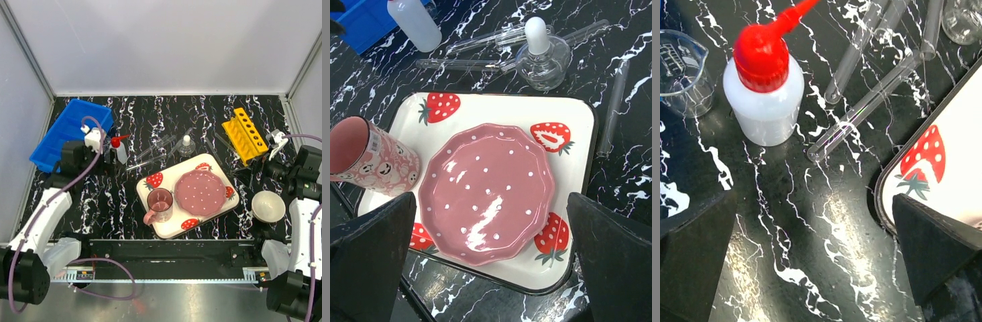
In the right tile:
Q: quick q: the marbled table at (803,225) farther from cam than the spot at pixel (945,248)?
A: yep
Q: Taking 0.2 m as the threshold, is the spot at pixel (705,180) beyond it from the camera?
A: yep
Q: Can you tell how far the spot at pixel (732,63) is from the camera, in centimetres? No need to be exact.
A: The spot at pixel (732,63) is at a depth of 19 cm.
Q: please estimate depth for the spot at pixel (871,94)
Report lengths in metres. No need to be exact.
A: The spot at pixel (871,94) lies at roughly 0.31 m from the camera.
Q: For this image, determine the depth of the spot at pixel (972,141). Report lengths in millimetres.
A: Looking through the camera, the spot at pixel (972,141) is about 322 mm away.
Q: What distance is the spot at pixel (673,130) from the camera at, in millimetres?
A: The distance between the lens and the spot at pixel (673,130) is 276 mm.
